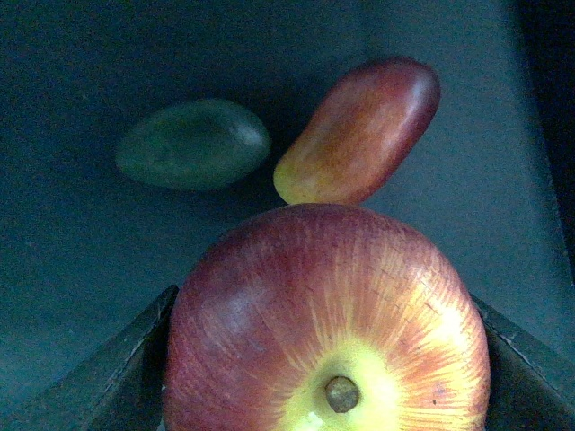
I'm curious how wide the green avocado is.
0.056 metres.
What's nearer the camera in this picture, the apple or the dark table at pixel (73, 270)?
The apple.
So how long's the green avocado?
0.097 metres.
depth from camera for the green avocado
0.214 metres.
